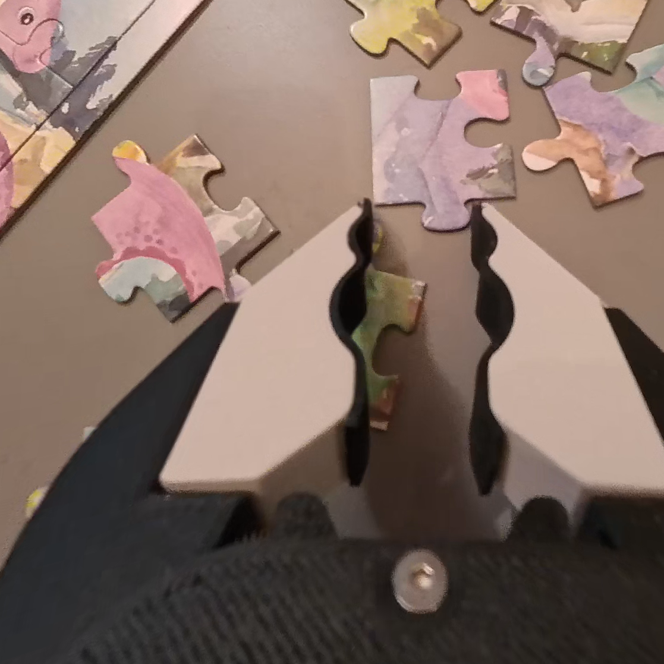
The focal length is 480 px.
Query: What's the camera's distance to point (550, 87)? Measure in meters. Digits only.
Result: 0.138
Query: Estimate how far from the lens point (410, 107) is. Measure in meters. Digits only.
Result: 0.150
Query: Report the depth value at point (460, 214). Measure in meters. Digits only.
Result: 0.145
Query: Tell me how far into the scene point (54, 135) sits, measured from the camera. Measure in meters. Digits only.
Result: 0.181
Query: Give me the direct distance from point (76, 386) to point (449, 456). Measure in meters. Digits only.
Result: 0.119
